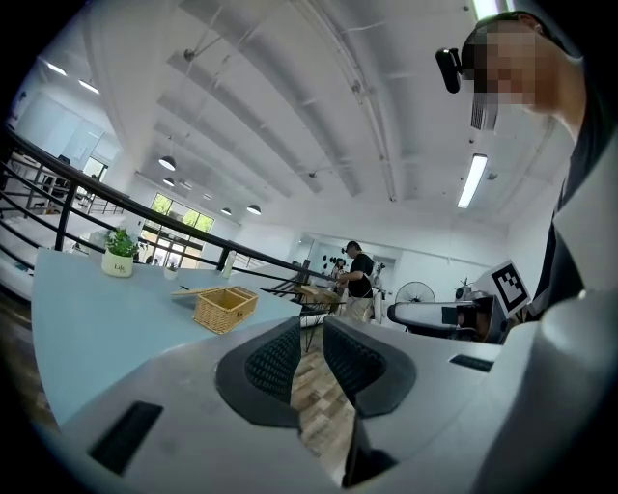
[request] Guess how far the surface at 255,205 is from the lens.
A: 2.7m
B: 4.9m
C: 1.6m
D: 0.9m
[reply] B
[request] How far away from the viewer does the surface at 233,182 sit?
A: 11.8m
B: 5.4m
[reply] B
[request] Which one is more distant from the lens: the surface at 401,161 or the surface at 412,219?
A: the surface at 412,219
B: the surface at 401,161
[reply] A
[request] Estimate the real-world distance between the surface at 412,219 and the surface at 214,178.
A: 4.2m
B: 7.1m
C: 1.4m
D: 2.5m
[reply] B
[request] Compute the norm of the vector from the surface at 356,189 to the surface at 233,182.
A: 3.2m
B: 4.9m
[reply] B
